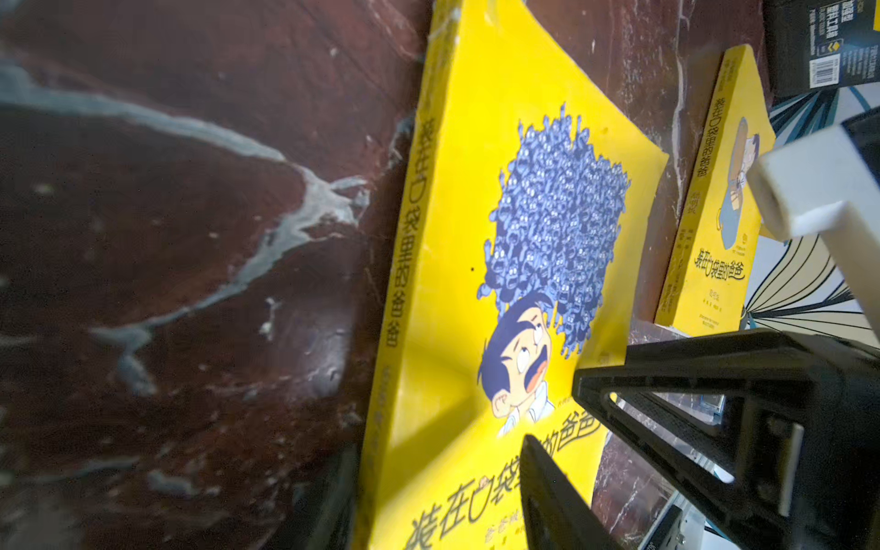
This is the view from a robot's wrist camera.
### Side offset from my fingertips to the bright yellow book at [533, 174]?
Right 0.033 m

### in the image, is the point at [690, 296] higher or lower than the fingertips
Higher

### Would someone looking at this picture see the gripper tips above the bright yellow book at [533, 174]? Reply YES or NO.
NO

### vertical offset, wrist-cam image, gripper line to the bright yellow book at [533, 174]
Up 0.069 m

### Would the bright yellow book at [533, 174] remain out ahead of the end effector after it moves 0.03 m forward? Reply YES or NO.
YES

